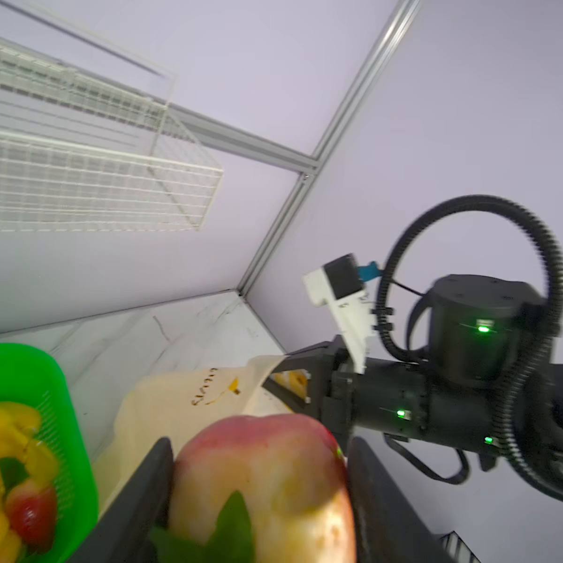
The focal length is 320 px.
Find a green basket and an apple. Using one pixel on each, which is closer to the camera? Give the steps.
Green basket: pixel (24, 376), depth ~ 41.2 cm
Apple: pixel (275, 458), depth ~ 8.0 cm
Compare the depths: 8.0 < 41.2
Answer: apple
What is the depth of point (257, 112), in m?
0.563
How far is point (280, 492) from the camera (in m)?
0.076
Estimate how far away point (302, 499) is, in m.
0.076
